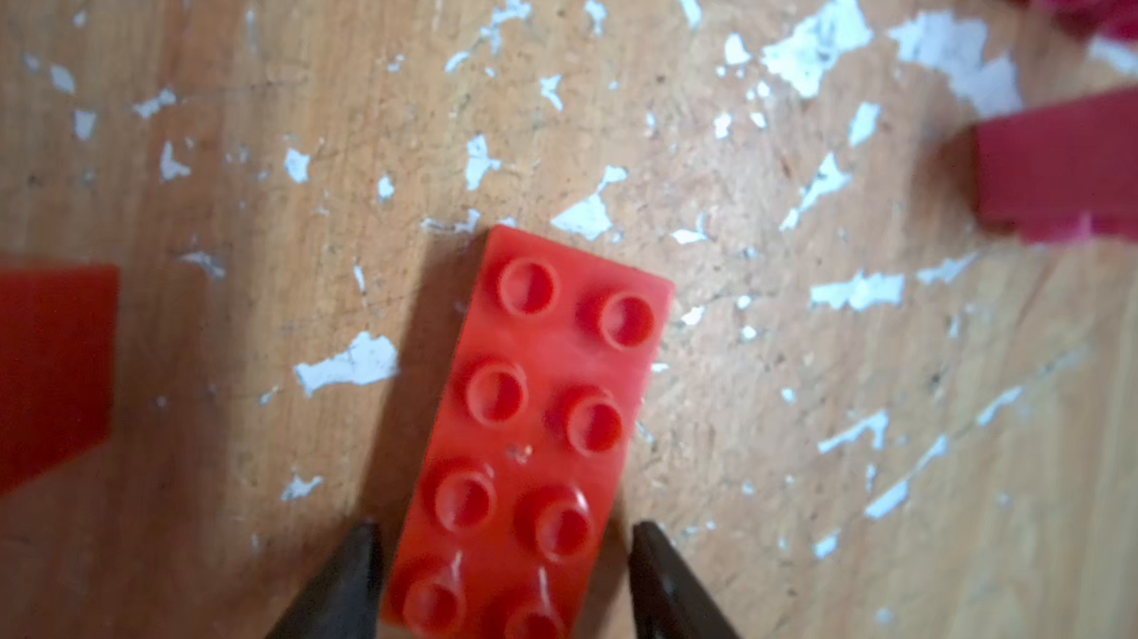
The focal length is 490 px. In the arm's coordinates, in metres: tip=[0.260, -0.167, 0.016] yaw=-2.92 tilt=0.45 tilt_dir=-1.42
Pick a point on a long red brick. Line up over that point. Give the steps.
Long red brick: pixel (529, 444)
Spot straight below the gripper: (502, 546)
Error right in the picture ≈ 0.004 m
Error up in the picture ≈ 0.023 m
Picture right, in the arm's axes = (cos(yaw), sin(yaw)) = (cos(-2.92), sin(-2.92)) = (-0.976, -0.220)
Picture up, in the arm's axes = (-sin(yaw), cos(yaw)) = (0.220, -0.976)
Move = error right * picture right + error up * picture up = 0.004 * (-0.976, -0.220) + 0.023 * (0.220, -0.976) = (0.001, -0.023) m
Goal = tip + move = (0.260, -0.167) + (0.001, -0.023) = (0.261, -0.190) m
Length of the move = sqrt(0.001^2 + (-0.023)^2) = 0.023 m
Lined up before the move (within 0.02 m)? 0.023 >= 0.02, so no
